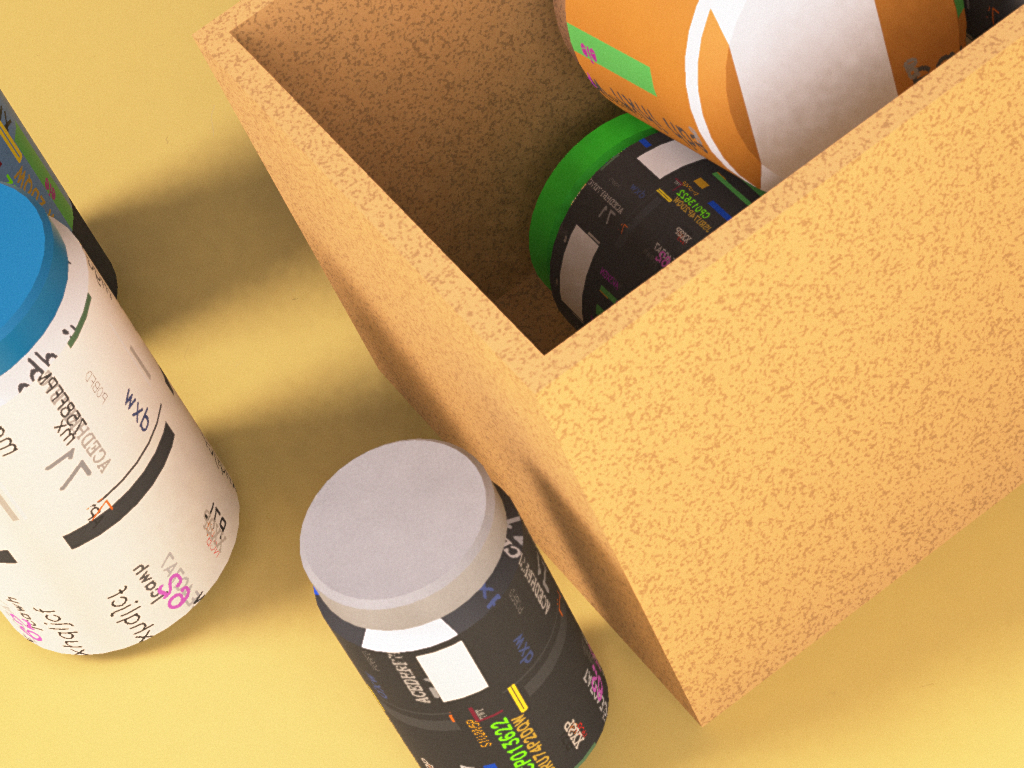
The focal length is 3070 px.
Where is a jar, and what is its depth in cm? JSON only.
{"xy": [452, 612], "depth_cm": 86.4}
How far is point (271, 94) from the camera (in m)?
0.910
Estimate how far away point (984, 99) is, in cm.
83.7
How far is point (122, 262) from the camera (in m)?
1.137
